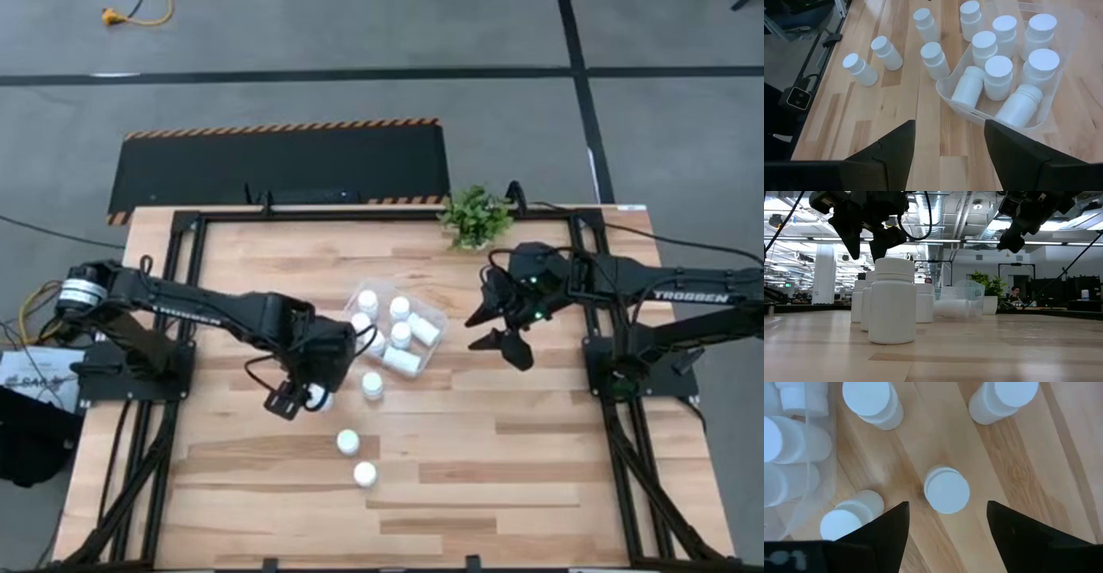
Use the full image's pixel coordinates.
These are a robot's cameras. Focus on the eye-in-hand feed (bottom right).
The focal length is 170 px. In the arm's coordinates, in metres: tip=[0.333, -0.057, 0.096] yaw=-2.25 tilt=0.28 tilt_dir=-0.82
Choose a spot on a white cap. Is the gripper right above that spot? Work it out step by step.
White cap: pixel (946, 489)
Going straight down, the gripper lands at: (945, 499)
Gap right in the image ~ 0.002 m
Gap up in the image ~ 0.008 m
Image right, in the arm's axes = (cos(yaw), sin(yaw)) = (cos(-2.25), sin(-2.25)) = (-0.628, -0.778)
Image up, in the arm's axes = (-sin(yaw), cos(yaw)) = (0.778, -0.628)
Move = gap right * image right + gap up * image up = 0.002 * (-0.628, -0.778) + 0.008 * (0.778, -0.628) = (0.005, -0.007) m
New position = tip + move = (0.333, -0.057) + (0.005, -0.007) = (0.338, -0.064) m
Length of the move = sqrt(0.005**2 + (-0.007)**2) = 0.009 m
Lined up (within 0.02 m)? 0.009 < 0.02, so yes
